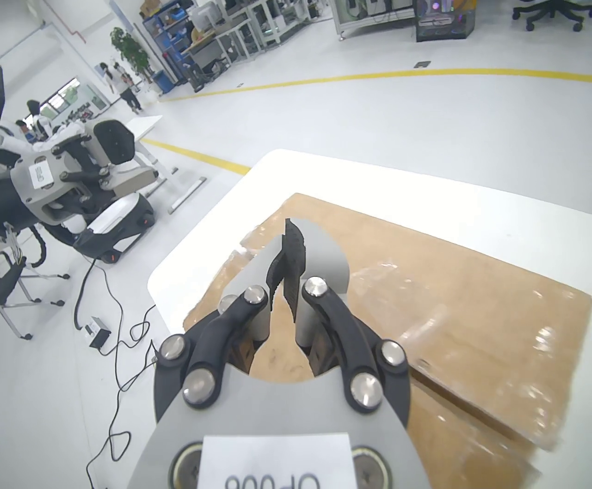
The camera sees point (97, 28) at a depth of 411 centimetres.
Looking through the camera, point (61, 84) is about 416 centimetres away.
The distance of the taped cardboard at (416, 302) from point (325, 11) is about 585 centimetres.
